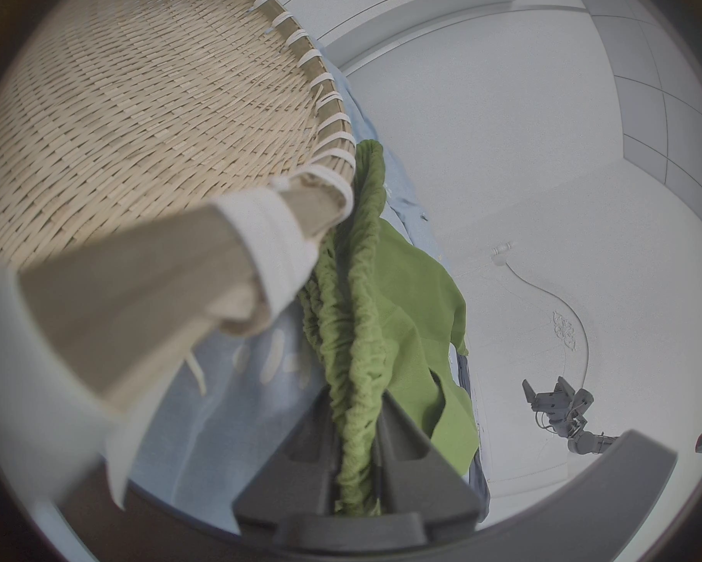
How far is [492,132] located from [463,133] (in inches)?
9.54

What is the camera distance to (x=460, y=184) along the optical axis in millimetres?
1403

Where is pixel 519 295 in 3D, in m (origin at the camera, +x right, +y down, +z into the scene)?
(0.973, 0.081, 0.933)

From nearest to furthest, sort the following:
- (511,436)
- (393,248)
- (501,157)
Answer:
1. (393,248)
2. (511,436)
3. (501,157)

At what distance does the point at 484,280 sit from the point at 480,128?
3.683 ft

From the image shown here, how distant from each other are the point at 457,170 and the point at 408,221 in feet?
3.972

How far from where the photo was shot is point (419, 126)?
3.781 feet

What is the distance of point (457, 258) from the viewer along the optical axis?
1425 mm

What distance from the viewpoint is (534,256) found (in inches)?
39.06

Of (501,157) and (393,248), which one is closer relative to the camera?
(393,248)

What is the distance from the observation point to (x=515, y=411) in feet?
2.064

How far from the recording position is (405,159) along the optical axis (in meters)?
1.330

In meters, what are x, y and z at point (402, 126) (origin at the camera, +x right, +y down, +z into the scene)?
(0.357, -1.094, 1.174)

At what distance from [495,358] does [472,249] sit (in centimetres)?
86.0

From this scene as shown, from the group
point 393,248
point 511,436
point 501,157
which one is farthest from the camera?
point 501,157

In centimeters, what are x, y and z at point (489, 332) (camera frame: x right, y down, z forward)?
(75.9, 28.3, 94.4)

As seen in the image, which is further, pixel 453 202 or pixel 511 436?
pixel 453 202

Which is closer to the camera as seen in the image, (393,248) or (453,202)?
(393,248)

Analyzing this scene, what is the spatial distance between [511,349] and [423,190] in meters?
1.298

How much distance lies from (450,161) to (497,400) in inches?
62.61

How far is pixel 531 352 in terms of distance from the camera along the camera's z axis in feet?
2.398

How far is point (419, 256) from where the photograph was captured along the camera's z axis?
17.0 centimetres

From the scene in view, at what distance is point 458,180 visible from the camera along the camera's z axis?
1.386 metres
